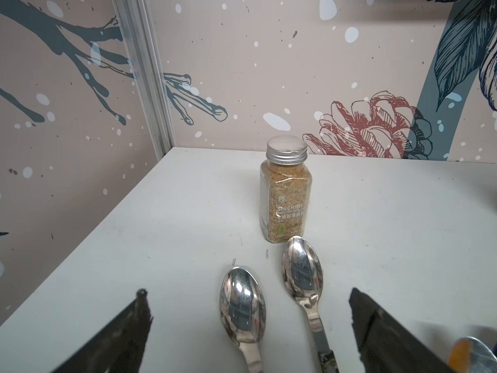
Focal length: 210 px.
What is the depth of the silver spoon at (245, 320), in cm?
17.6
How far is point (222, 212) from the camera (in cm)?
30.5
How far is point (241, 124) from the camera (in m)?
0.48
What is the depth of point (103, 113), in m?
0.36
